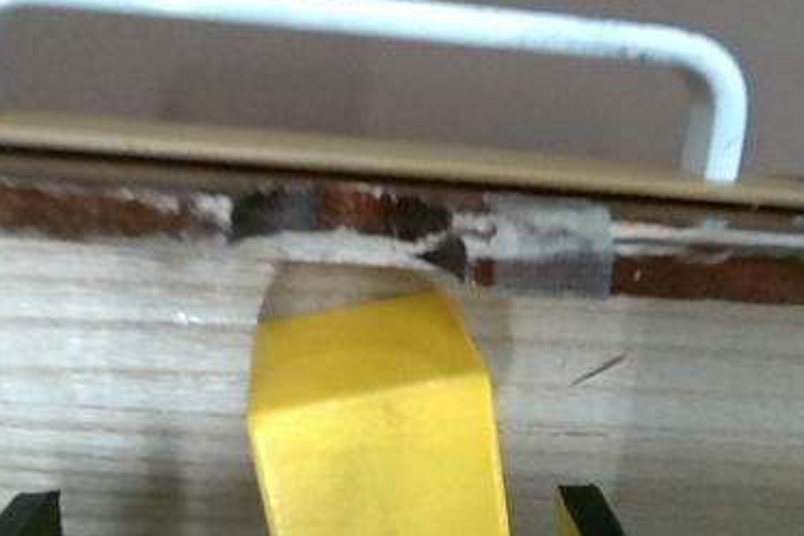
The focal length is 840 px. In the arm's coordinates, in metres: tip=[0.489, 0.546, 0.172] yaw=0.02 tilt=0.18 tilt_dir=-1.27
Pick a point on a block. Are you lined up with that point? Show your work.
Block: pixel (381, 448)
Where the gripper would land: (311, 494)
Gap right in the picture ≈ 0.014 m
Gap up in the picture ≈ 0.010 m
Picture right, in the arm's axes = (cos(yaw), sin(yaw)) = (cos(0.02), sin(0.02)) = (1.000, 0.020)
Picture up, in the arm's axes = (-sin(yaw), cos(yaw)) = (-0.020, 1.000)
Move = gap right * picture right + gap up * picture up = 0.014 * (1.000, 0.020) + 0.010 * (-0.020, 1.000) = (0.014, 0.010) m
New position = tip + move = (0.489, 0.546) + (0.014, 0.010) = (0.503, 0.556) m
Distance to move = sqrt(0.014^2 + 0.010^2) = 0.017 m
Lined up (within 0.02 m)? 0.017 < 0.02, so yes
